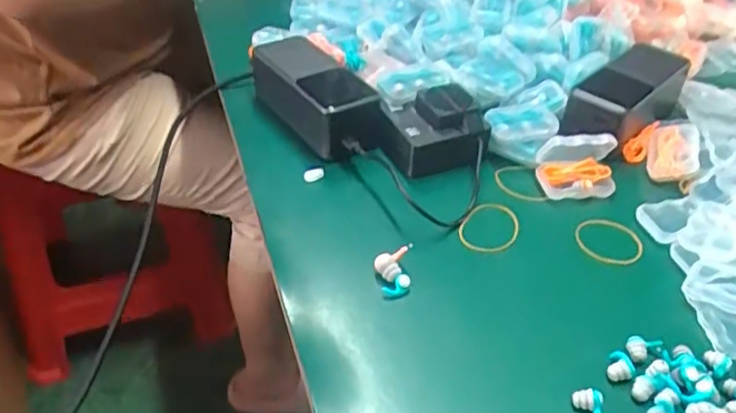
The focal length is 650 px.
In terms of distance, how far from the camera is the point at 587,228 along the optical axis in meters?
0.46

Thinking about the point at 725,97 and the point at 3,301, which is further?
the point at 3,301

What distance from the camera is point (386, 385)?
0.36m

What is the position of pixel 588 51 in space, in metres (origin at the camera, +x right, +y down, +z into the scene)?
(0.195, -0.137, 0.577)

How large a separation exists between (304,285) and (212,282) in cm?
71.8

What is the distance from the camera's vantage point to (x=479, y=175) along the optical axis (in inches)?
19.19

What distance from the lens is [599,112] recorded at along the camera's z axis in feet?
1.69

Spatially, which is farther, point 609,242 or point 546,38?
point 546,38

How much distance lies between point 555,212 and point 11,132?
0.71m

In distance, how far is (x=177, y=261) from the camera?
106.2cm

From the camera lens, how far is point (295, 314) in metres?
0.40

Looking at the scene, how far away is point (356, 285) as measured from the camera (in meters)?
0.42

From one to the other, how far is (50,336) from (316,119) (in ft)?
2.91

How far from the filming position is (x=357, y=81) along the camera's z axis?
1.718ft

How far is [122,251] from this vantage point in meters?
1.46

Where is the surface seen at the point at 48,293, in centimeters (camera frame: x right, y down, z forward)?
(-55.5, 15.2, 113.4)

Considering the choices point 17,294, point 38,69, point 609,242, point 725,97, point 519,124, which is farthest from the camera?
point 17,294

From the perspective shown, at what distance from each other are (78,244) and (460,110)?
1.23 meters

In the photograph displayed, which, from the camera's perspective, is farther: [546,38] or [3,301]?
[3,301]

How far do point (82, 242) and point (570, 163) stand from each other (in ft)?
4.14

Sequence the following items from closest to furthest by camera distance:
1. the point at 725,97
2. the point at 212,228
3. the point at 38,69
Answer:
the point at 725,97 < the point at 38,69 < the point at 212,228

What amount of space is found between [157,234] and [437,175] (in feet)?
2.09

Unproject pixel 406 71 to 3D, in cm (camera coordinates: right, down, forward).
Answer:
(3.1, -10.9, 52.6)
